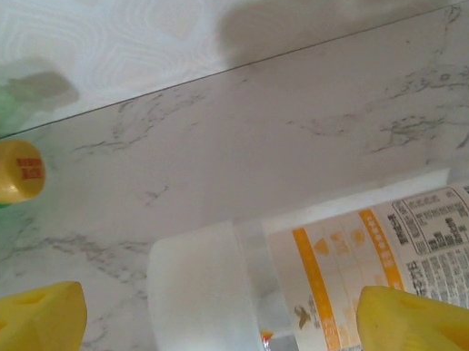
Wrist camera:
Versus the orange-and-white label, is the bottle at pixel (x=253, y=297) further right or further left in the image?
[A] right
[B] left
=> [B]
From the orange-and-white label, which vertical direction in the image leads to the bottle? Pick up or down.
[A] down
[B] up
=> [A]
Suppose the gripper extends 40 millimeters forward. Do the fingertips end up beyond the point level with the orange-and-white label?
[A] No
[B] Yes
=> [B]
